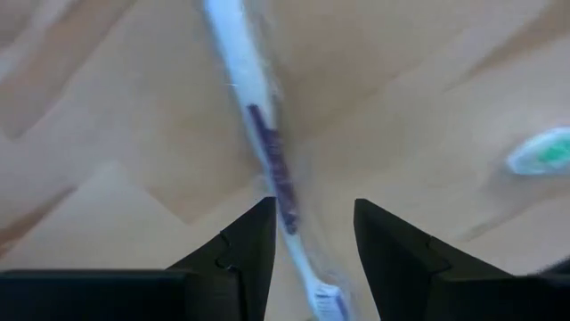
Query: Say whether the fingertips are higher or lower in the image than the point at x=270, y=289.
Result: The fingertips are higher in the image.
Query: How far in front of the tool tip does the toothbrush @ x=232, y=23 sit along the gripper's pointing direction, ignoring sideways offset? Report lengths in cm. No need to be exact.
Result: 1 centimeter.
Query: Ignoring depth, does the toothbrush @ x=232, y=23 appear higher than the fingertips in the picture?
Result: Yes.
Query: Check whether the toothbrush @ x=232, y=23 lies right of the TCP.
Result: No.
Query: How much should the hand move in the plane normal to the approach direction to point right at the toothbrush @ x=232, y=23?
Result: It's 2.8 cm to the left and 6.6 cm up.
